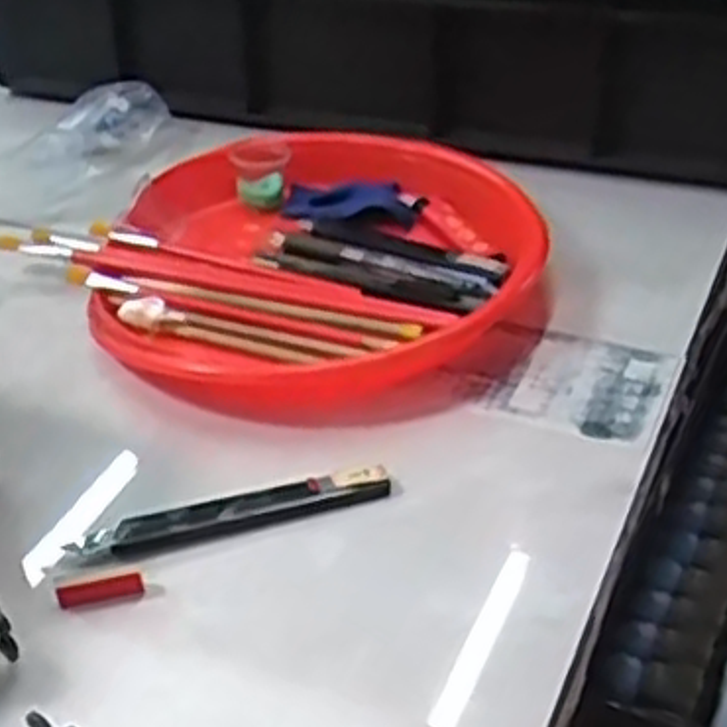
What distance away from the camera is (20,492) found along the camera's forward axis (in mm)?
518

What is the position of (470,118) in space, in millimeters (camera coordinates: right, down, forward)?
(71, -164, 782)

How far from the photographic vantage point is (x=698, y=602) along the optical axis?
2.270 ft

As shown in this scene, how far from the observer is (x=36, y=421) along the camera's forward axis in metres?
0.543

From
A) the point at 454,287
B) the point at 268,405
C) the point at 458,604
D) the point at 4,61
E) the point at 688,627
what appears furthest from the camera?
the point at 4,61

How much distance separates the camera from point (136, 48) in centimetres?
82.4

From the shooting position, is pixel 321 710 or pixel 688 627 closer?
pixel 321 710

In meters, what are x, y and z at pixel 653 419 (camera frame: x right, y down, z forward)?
(0.133, 0.026, 0.534)

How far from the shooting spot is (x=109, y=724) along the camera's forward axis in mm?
392

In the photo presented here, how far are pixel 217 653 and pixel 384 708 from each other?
69mm

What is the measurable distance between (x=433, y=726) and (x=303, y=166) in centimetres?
41.2

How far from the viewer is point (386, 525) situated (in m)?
0.476

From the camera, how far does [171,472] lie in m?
0.512

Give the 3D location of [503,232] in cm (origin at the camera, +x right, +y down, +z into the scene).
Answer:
(7.6, -7.1, 63.2)

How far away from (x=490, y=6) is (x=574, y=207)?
13.1 centimetres

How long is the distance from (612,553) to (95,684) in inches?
8.26

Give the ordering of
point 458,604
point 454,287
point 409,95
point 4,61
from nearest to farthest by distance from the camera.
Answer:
1. point 458,604
2. point 454,287
3. point 409,95
4. point 4,61

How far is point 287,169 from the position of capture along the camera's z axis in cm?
71.2

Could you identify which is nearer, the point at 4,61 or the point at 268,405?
the point at 268,405

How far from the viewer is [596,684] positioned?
2.093 feet

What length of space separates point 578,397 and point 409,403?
0.261 ft

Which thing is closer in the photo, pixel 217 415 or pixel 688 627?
pixel 217 415

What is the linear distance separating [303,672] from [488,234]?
304 mm
